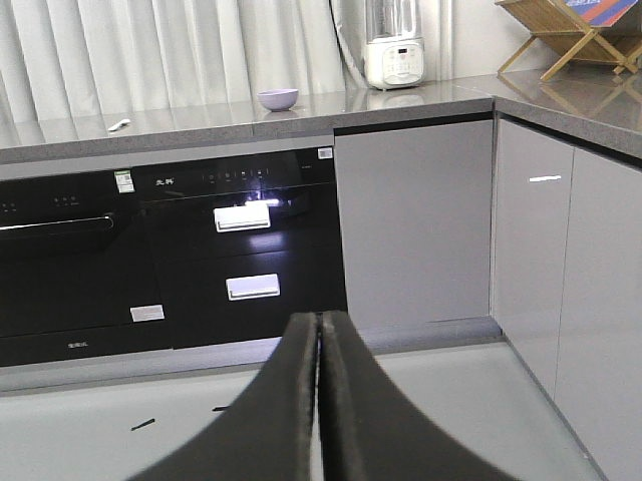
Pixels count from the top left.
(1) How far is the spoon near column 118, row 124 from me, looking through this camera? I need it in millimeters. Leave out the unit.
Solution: 1558
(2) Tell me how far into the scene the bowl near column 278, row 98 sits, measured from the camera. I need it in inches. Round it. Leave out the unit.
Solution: 60
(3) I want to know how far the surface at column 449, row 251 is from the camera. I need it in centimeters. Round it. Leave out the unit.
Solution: 156
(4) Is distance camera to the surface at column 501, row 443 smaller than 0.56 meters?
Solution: No
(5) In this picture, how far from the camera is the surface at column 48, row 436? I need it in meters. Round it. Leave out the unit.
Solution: 1.48
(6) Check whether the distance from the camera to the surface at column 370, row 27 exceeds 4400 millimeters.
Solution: No
